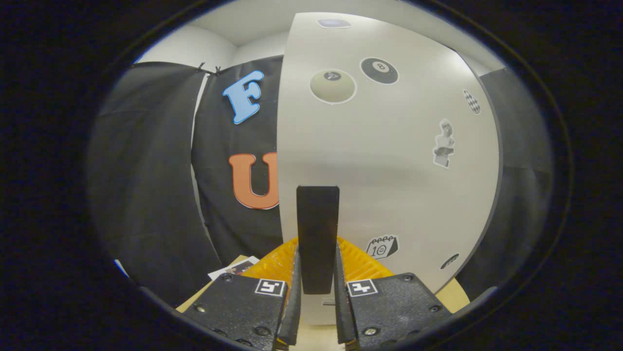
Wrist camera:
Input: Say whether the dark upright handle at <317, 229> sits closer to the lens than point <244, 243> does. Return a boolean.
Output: true
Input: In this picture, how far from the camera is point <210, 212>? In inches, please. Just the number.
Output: 29.1
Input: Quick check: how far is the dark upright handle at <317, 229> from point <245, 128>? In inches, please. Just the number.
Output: 30.6
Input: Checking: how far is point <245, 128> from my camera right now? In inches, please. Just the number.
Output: 28.0
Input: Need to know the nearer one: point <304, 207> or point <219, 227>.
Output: point <304, 207>
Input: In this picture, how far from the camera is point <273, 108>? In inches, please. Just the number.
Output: 27.2
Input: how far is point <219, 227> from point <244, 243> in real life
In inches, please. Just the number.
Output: 7.1
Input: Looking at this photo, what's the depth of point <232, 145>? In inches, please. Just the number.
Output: 28.4
